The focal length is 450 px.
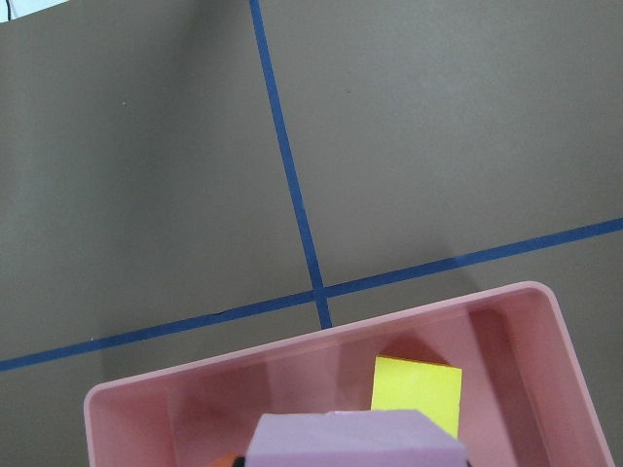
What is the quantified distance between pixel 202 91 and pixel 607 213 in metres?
0.397

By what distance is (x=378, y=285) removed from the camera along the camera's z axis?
1.308 ft

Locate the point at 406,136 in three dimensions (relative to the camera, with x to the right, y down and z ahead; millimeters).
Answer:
(89, -89, 422)

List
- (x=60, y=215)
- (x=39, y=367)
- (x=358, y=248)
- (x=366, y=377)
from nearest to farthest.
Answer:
(x=366, y=377), (x=358, y=248), (x=39, y=367), (x=60, y=215)

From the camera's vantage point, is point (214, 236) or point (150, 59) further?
point (150, 59)

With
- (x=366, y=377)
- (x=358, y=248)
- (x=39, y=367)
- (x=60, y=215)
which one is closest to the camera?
(x=366, y=377)

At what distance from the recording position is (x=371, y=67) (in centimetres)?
44.2

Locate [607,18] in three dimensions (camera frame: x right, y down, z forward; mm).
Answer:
(274, -197, 412)

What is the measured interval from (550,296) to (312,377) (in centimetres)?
20.3

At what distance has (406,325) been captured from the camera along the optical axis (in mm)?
381

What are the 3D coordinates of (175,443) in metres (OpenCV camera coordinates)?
(-0.120, 0.187, 0.396)

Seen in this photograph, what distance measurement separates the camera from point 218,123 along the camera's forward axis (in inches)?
18.02

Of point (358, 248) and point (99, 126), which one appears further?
point (99, 126)

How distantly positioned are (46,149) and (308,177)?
0.961 ft

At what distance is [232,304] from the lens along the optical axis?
0.417 m

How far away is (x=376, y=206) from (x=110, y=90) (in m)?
0.316

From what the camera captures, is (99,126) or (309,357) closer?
(309,357)

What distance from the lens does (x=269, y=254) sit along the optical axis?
1.381 ft

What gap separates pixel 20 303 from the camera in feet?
1.486

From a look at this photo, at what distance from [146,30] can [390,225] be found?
13.62 inches

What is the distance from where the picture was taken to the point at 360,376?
0.382 m

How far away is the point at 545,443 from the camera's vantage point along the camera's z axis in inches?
13.66

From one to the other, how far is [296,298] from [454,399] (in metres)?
0.160
